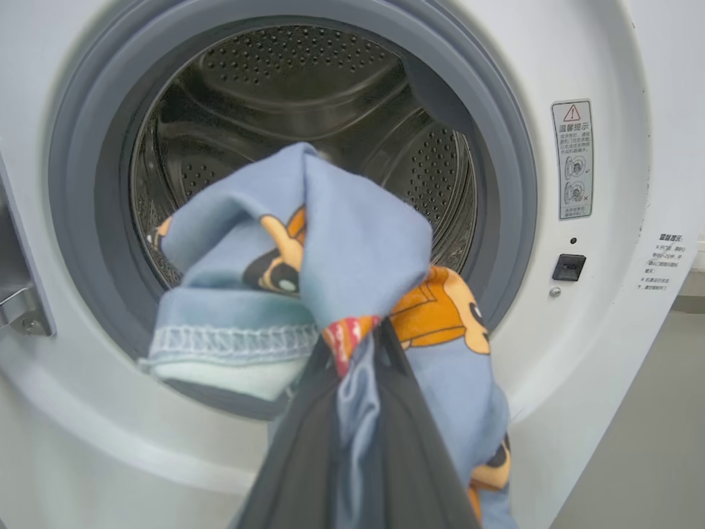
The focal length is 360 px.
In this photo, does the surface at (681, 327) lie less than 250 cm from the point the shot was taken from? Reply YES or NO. YES
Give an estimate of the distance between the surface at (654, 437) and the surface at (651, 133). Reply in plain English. Estimated: 76.1 cm.
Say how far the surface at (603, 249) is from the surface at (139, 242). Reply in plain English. ~34.2 cm
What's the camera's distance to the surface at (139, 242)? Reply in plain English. Close to 26.9 cm.
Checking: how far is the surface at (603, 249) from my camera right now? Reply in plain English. Approximately 26.0 cm.
